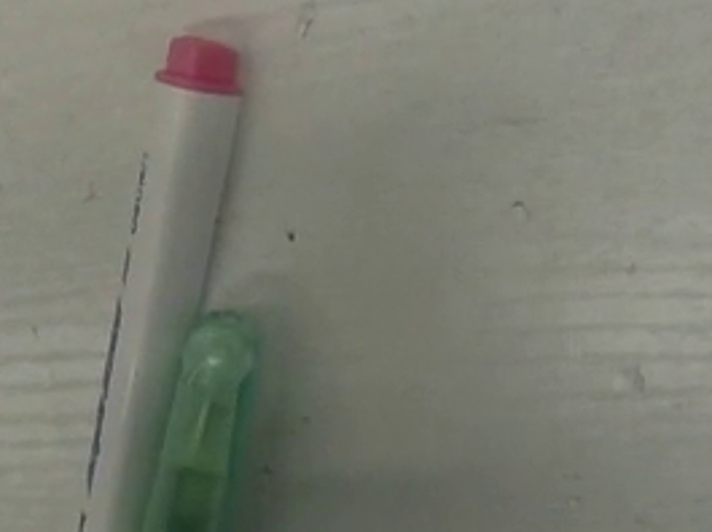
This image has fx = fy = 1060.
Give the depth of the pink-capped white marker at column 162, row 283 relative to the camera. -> 157 mm
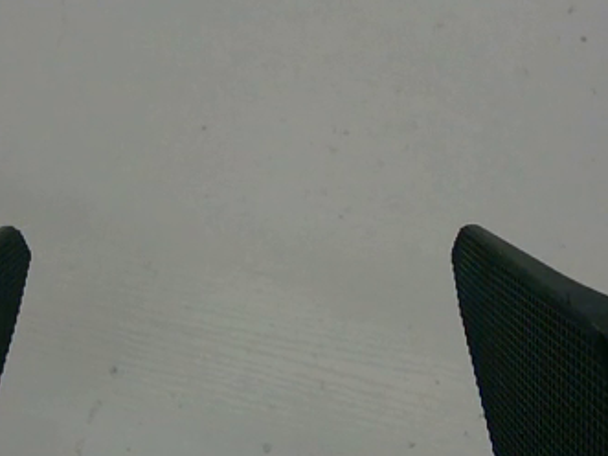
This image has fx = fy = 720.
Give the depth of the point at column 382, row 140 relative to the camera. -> 474 mm
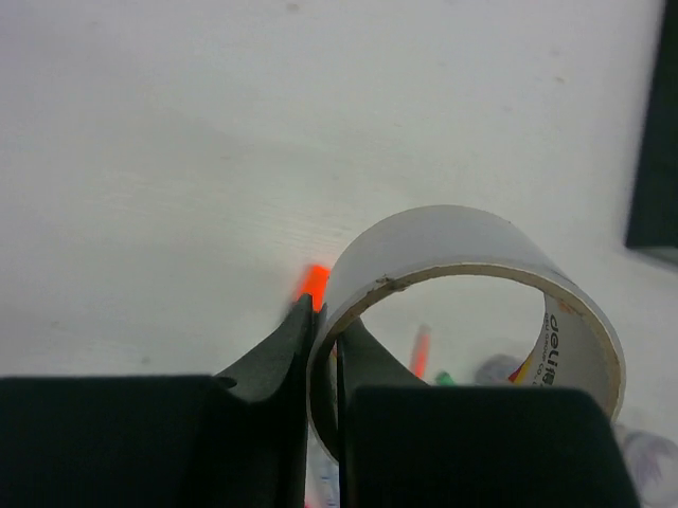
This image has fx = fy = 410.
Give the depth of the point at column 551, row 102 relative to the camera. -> 386 mm
